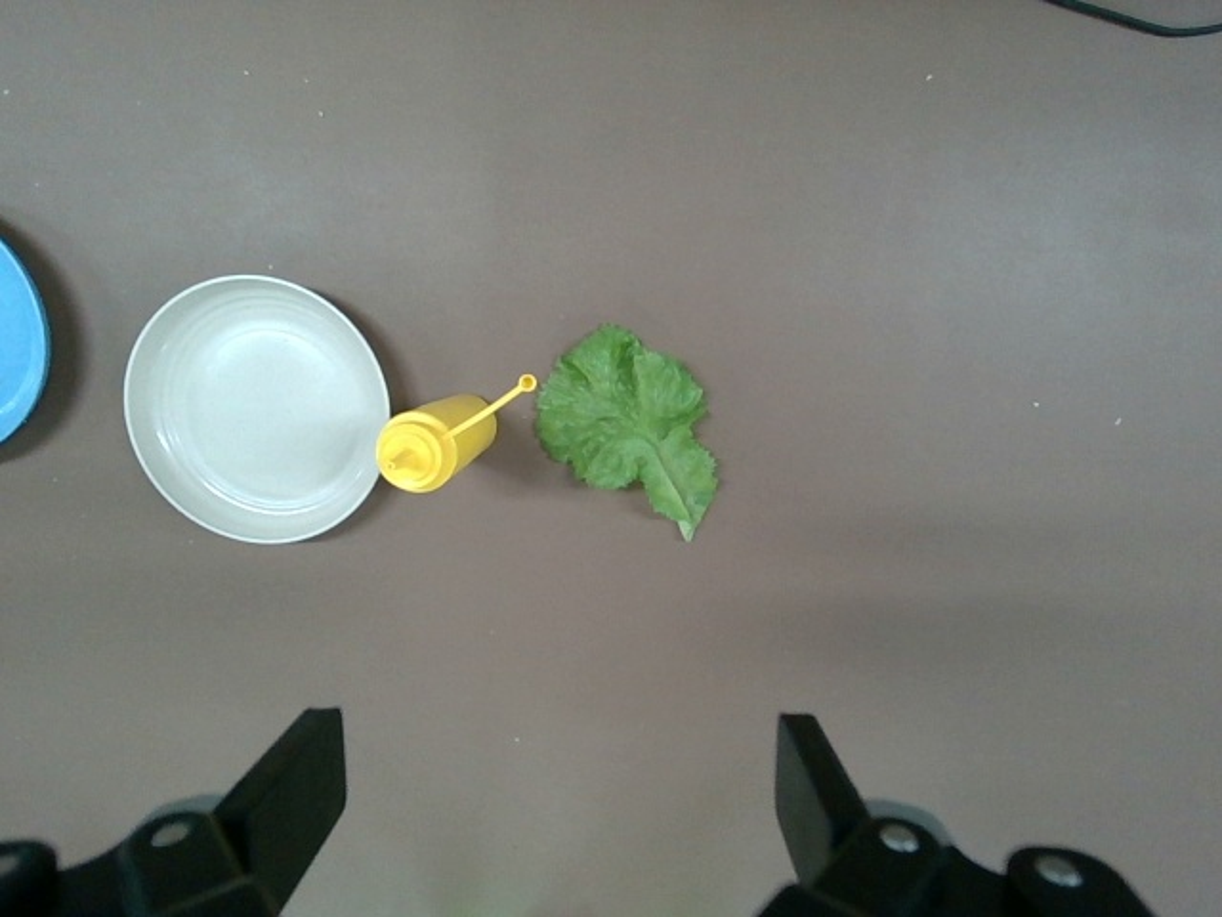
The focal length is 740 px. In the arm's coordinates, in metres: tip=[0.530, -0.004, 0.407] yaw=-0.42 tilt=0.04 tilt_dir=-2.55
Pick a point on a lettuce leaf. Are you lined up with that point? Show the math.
Lettuce leaf: pixel (627, 426)
Spot straight below the gripper: (607, 463)
Offset right in the picture ≈ 0.015 m
Offset up in the picture ≈ 0.026 m
Picture right, in the arm's axes = (cos(yaw), sin(yaw)) = (cos(-0.42), sin(-0.42)) = (0.913, -0.408)
Picture up, in the arm's axes = (-sin(yaw), cos(yaw)) = (0.408, 0.913)
Move = offset right · picture right + offset up · picture up = 0.015 · (0.913, -0.408) + 0.026 · (0.408, 0.913) = (0.024, 0.018) m
Goal = tip + move = (0.530, -0.004) + (0.024, 0.018) = (0.554, 0.014) m
Length of the move = √(0.024² + 0.018²) = 0.030 m
Lined up (within 0.02 m)? 0.030 ≥ 0.02, so no
